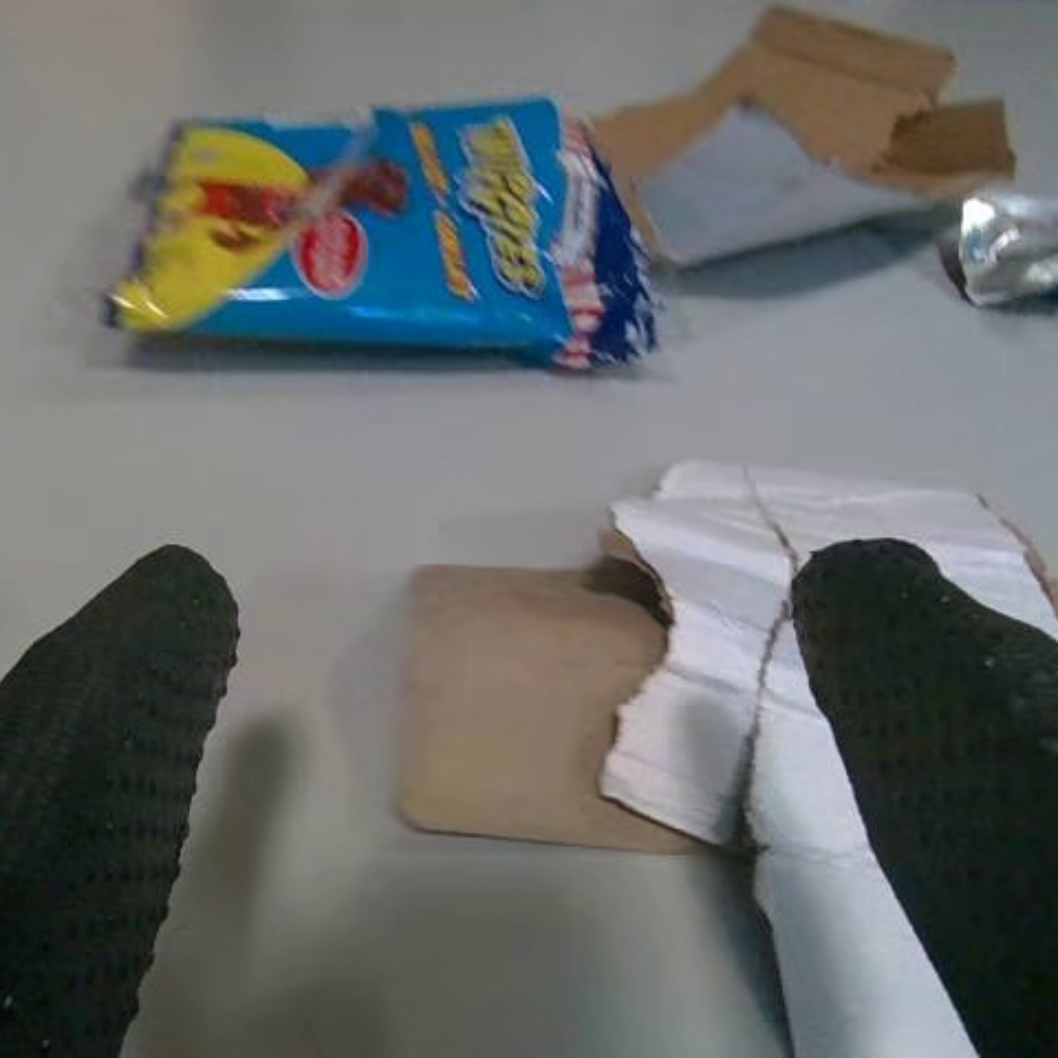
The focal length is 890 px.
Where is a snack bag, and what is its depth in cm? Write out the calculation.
Position in the image: (435, 225)
Opposite edges: (152, 199), (638, 241)
Size in pixels = √((638 − 152)² + (241 − 199)²) = 488 px
Real size ≈ 13.8 cm
Depth = focal length × real size ÷ size in pixels = 890 × 13.8 ÷ 488 = 25.2 cm
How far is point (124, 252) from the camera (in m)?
0.287
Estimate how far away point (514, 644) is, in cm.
16.8
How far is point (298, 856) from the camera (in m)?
0.142
